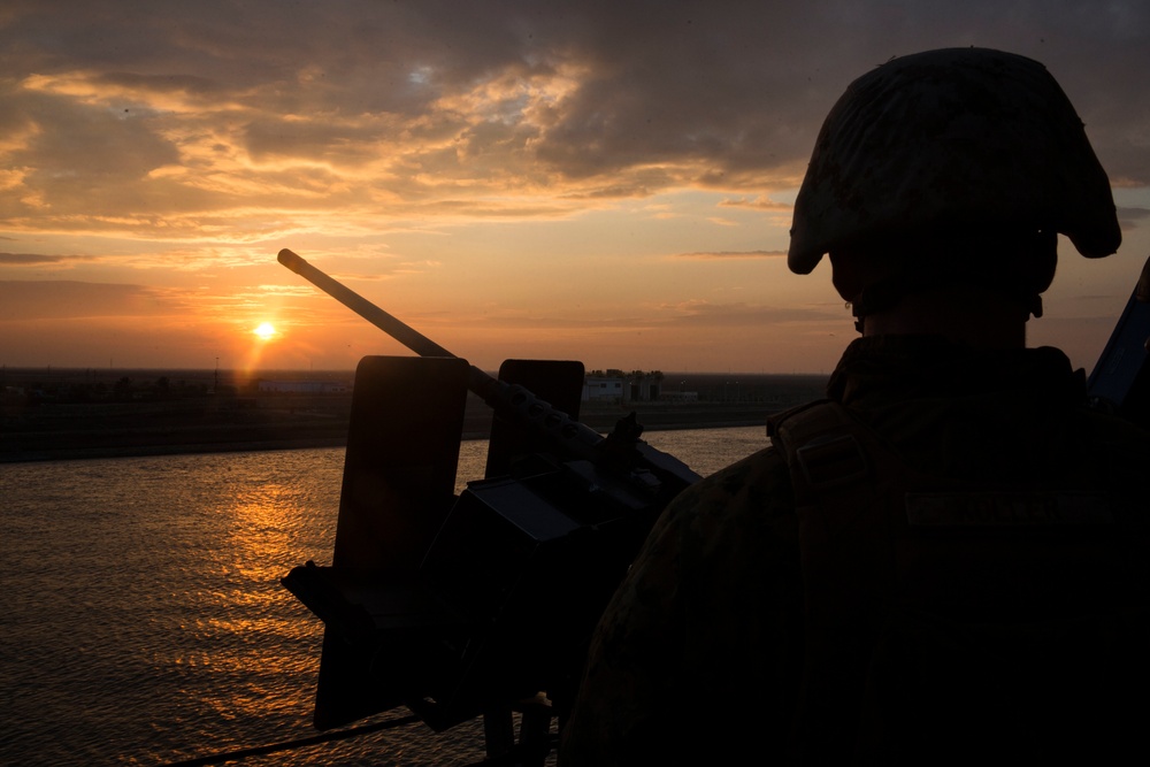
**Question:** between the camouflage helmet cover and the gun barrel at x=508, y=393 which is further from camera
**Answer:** the gun barrel

